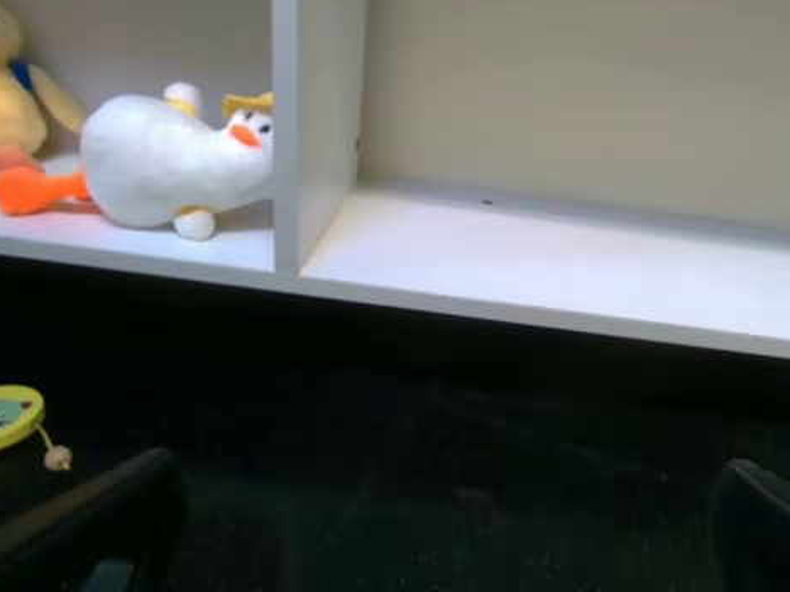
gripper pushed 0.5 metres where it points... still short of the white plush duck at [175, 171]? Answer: no
